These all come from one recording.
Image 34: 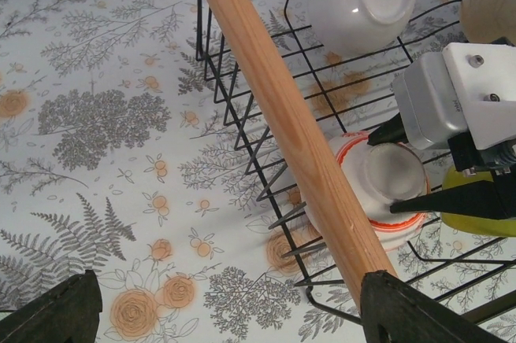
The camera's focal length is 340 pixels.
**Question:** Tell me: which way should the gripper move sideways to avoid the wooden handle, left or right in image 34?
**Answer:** left

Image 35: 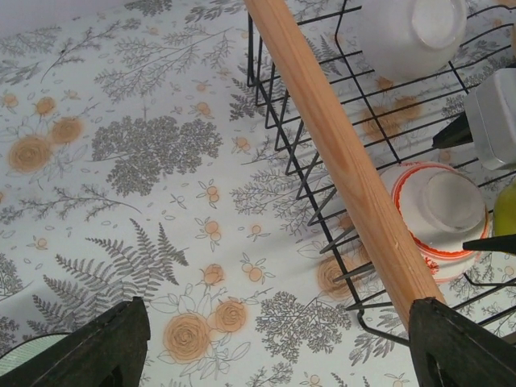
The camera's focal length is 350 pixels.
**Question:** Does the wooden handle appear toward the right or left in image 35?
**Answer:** right

